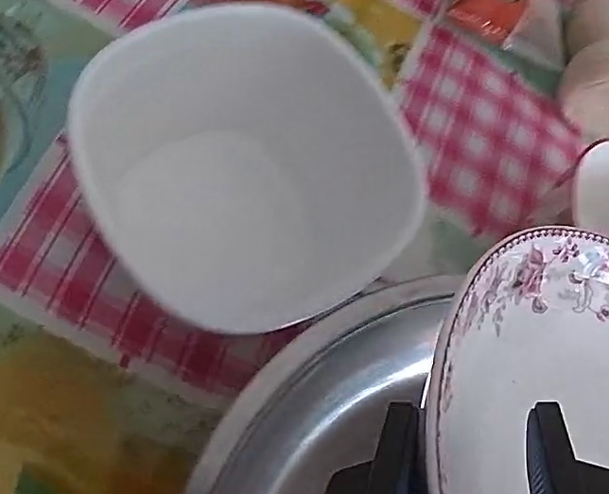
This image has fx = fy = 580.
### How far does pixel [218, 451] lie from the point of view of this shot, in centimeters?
13.8 cm.

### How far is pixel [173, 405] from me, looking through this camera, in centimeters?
19.7 cm.

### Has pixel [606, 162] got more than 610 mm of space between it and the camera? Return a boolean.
False

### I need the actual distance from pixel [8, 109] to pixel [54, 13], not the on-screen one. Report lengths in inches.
2.1 in.

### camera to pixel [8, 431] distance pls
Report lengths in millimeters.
172 mm.

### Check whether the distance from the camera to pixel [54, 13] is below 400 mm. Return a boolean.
True

